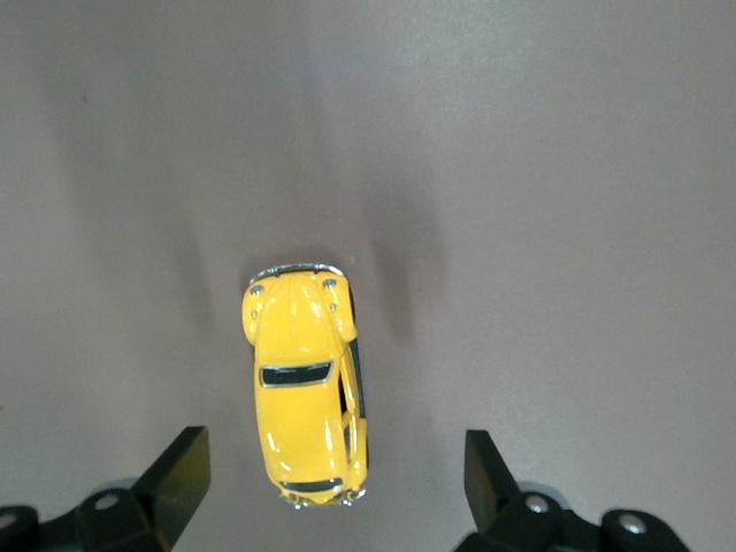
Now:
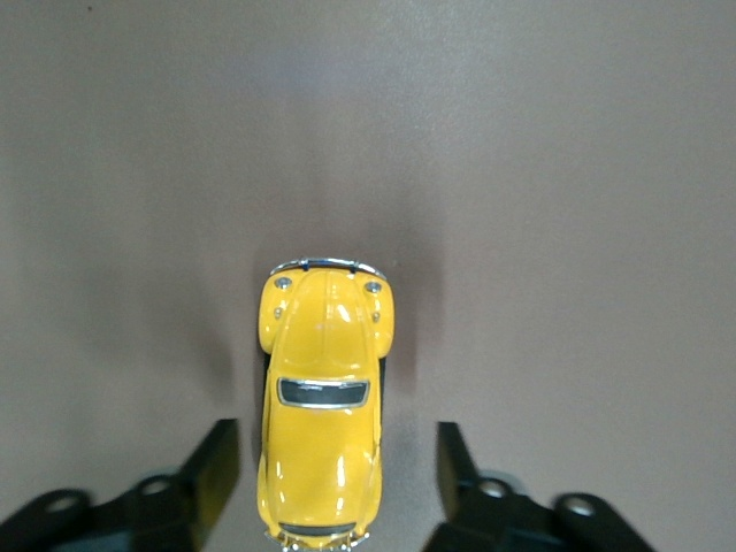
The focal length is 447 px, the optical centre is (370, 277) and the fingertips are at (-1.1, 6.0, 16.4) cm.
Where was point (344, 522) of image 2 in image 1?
[331, 478]
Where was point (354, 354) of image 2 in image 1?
[318, 341]
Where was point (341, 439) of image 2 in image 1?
[314, 410]
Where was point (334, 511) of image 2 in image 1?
[325, 470]
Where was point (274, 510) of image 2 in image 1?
[275, 472]
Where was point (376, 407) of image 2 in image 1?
[344, 382]
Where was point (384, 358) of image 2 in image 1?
[354, 341]
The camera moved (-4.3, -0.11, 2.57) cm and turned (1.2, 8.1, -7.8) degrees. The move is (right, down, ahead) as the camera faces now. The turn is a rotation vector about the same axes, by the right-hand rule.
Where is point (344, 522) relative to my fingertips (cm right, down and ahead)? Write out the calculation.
Same point in image 1: (331, 478)
Lens distortion: small
Without the rotation = (331, 478) rotated by (-1.2, -8.1, 7.8) degrees = (237, 483)
Disparity in x = 237 - 344 = -107 px
Pixels from centre = 237 - 370 = -133 px
Depth = (focal length * move right - pixels from centre * move ahead) / disparity = (447 * (-4.3) - (-133) * 2.57) / (-107) = (-1922.1 - (-341.81)) / (-107) = -1580.29 / (-107) = 14.8 cm
Right of the camera = (x - centre x) * depth / focal length = (344 - 370) * 14.8 / 447 = -0.9 cm
Down from the camera = (y - centre y) * depth / focal length = (522 - 277) * 14.8 / 447 = 8.1 cm
From the fingertips = (right, down, depth) - fingertips = (-0.9, 8.1, 14.8) - (-1.1, 6.0, 16.4) = (0.2, 2.1, -1.6) cm
If I closed now, would that point be between the fingertips? no
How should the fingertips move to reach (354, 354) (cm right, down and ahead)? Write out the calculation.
Same point in image 1: (318, 341)
Lens distortion: small
Without the rotation = (318, 341) rotated by (-1.2, -8.1, 7.8) degrees = (243, 340)
Disparity in x = 243 - 354 = -111 px
Pixels from centre = 243 - 370 = -127 px
Depth = (focal length * move right - pixels from centre * move ahead) / disparity = (447 * (-4.3) - (-127) * 2.57) / (-111) = (-1922.1 - (-326.39)) / (-111) = -1595.71 / (-111) = 14.4 cm
Right of the camera = (x - centre x) * depth / focal length = (354 - 370) * 14.4 / 447 = -0.5 cm
Down from the camera = (y - centre y) * depth / focal length = (354 - 277) * 14.4 / 447 = 2.5 cm
From the fingertips = (right, down, depth) - fingertips = (-0.5, 2.5, 14.4) - (-1.1, 6.0, 16.4) = (0.6, -3.5, -2.0) cm
If I closed now, would that point be between the fingertips? no
